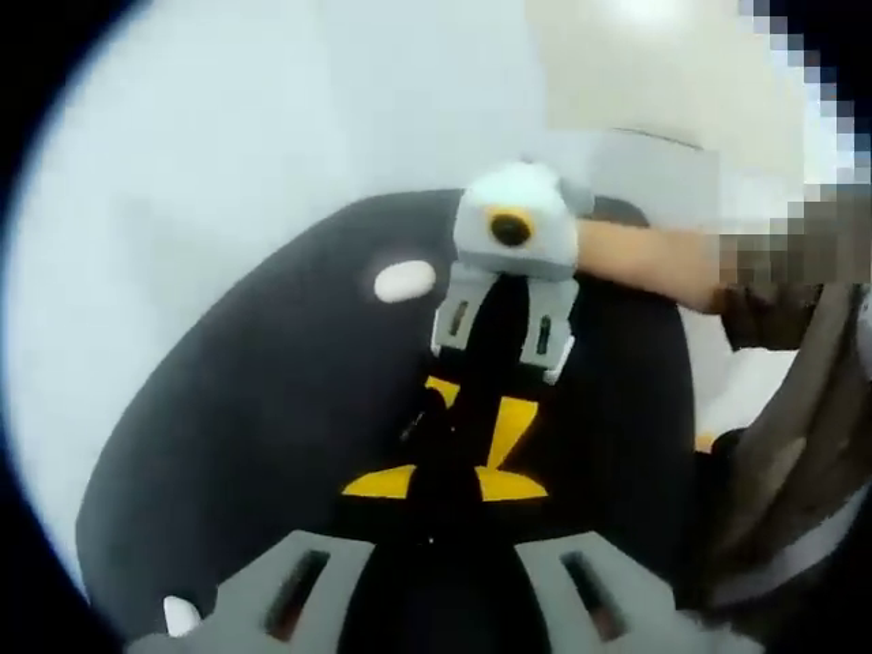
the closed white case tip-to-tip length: 2.5 inches
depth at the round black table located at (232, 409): 8.7 inches
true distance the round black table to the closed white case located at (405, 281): 8.7 inches
